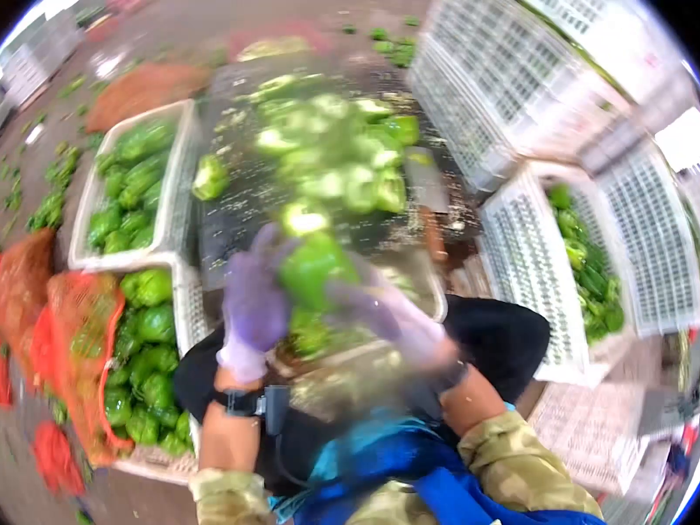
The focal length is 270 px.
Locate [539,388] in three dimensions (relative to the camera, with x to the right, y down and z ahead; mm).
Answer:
(784, 493, 807)

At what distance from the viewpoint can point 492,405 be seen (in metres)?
0.263

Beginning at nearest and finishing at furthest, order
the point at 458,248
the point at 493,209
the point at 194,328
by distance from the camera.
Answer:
the point at 194,328, the point at 493,209, the point at 458,248

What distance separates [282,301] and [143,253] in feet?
1.330

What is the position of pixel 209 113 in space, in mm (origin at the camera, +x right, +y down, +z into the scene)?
(-473, -526, 734)

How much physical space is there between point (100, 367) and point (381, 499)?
1.819 ft

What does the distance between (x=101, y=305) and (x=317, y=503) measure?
1.839ft

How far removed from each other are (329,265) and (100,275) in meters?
0.607

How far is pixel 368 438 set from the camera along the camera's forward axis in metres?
0.348

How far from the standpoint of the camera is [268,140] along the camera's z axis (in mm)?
527

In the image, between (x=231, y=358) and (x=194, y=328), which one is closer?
(x=231, y=358)

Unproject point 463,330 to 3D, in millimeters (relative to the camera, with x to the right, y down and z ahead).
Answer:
(259, 152, 562)

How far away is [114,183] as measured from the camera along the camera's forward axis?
51.4 centimetres

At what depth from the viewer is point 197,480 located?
19.4 centimetres

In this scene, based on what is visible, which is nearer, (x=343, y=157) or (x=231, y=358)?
(x=231, y=358)

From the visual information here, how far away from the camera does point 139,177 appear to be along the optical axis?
51.6 centimetres

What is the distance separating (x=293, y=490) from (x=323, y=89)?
899 mm

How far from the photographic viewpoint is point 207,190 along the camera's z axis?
461mm

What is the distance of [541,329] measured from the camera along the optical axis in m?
0.419

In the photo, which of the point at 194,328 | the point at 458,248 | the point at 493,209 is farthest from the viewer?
the point at 458,248

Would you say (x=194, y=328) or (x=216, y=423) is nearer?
(x=216, y=423)

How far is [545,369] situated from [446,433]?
33.4 cm

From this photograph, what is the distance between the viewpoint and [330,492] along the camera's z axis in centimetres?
27.3
